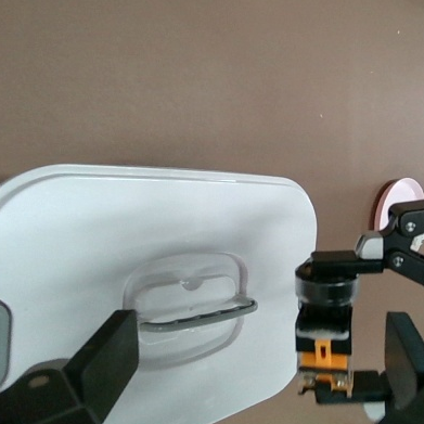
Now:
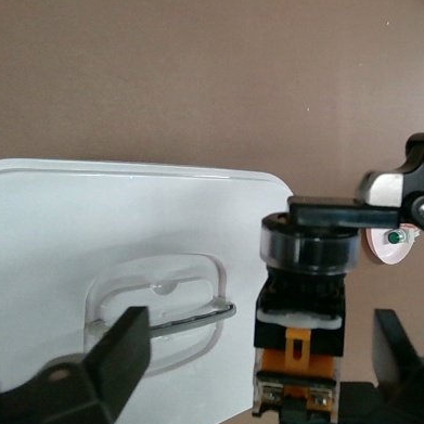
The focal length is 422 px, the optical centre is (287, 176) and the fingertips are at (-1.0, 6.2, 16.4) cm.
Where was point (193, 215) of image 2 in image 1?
[218, 217]
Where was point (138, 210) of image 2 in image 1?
[169, 212]
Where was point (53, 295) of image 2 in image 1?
[95, 289]
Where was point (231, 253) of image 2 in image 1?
[252, 253]
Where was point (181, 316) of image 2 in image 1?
[207, 310]
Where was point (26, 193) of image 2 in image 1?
[72, 196]
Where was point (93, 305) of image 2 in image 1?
[129, 299]
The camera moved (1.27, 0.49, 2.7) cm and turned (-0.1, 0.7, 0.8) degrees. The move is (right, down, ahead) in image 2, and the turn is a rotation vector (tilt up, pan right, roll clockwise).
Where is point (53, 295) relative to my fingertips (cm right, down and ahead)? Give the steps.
Match in image 1: (95, 289)
Lens distortion: small
Without the rotation = (95, 289) rotated by (0.1, -0.7, -0.8) degrees = (90, 292)
Parallax in x = 90 − 53 = 37 px
Pixels from centre = 90 − 287 = -197 px
Depth = (focal length × move right − pixels from centre × move ahead) / parallax = (422 × 1.27 − (-197) × 2.7) / 37 = (535.94 − (-531.9)) / 37 = 1067.84 / 37 = 28.9 cm
Right of the camera ≈ -16.2 cm
Down from the camera ≈ 8.3 cm
From the fingertips = (right, down, depth) − fingertips = (-16.2, 8.3, 28.9) − (-1.0, 6.2, 16.4) = (-15.2, 2.1, 12.5) cm
Is that point where the fingertips would close? no
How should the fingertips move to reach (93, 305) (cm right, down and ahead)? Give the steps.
Match in image 1: (129, 299)
Lens distortion: small
Without the rotation = (129, 299) rotated by (0.1, -0.7, -0.8) degrees = (125, 301)
Parallax in x = 125 − 93 = 32 px
Pixels from centre = 125 − 287 = -162 px
Depth = (focal length × move right − pixels from centre × move ahead) / parallax = (422 × 1.27 − (-162) × 2.7) / 32 = (535.94 − (-437.4)) / 32 = 973.34 / 32 = 30.4 cm
Right of the camera ≈ -14.1 cm
Down from the camera ≈ 9.4 cm
From the fingertips = (right, down, depth) − fingertips = (-14.1, 9.4, 30.4) − (-1.0, 6.2, 16.4) = (-13.1, 3.2, 14.0) cm
Is that point where the fingertips would close? no
